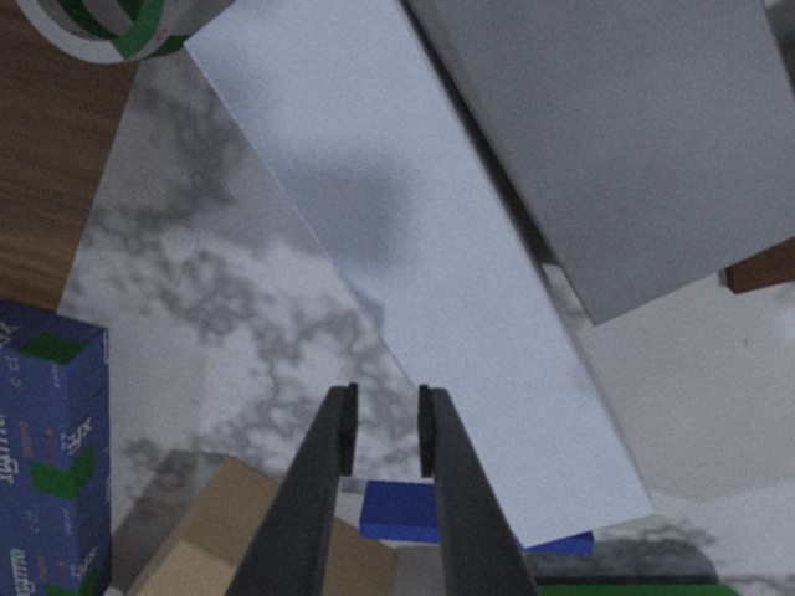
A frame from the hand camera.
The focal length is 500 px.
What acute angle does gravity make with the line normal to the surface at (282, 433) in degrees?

0 deg.

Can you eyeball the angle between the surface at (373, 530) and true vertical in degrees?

89 deg.

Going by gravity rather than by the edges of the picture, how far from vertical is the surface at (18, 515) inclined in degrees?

90 deg.

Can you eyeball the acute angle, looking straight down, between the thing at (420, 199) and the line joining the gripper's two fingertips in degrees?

58 deg.

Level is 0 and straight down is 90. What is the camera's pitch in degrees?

62 deg.

